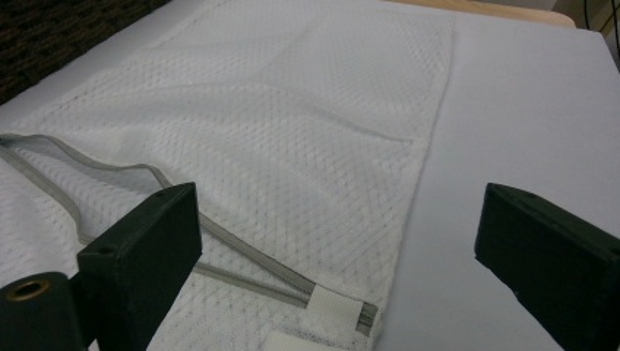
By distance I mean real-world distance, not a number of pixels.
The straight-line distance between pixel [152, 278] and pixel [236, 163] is 14.4cm.
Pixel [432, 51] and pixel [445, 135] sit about 11.5cm from each other.
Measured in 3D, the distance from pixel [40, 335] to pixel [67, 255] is 14.6cm.
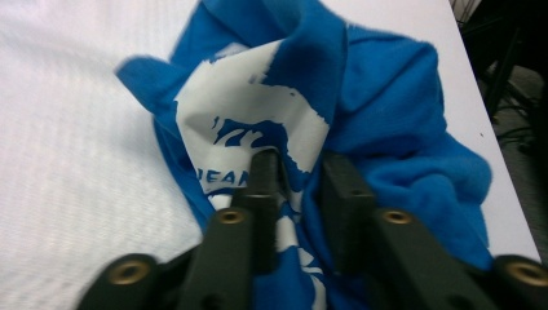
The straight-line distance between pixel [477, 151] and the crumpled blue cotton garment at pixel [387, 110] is 10.6cm.
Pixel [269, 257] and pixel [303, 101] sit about 4.7cm from each other.
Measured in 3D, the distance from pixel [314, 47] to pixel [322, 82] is 1.0cm.
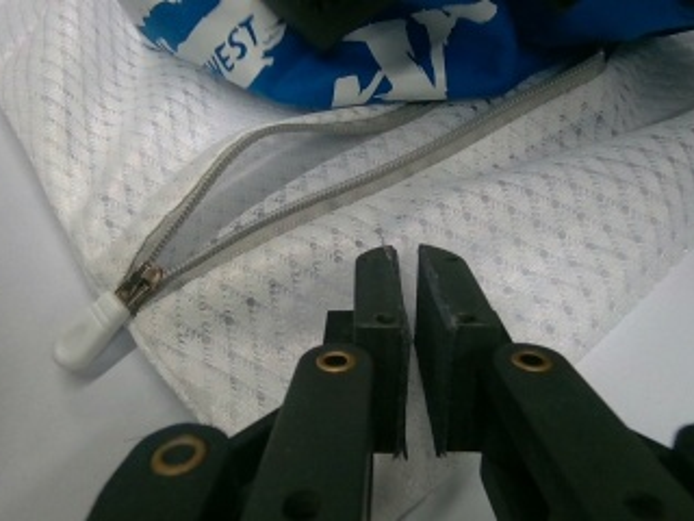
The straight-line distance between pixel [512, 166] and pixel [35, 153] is 13.8cm.
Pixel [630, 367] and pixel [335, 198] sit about 7.9cm from each other.
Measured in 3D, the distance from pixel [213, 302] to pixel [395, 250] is 4.0cm.
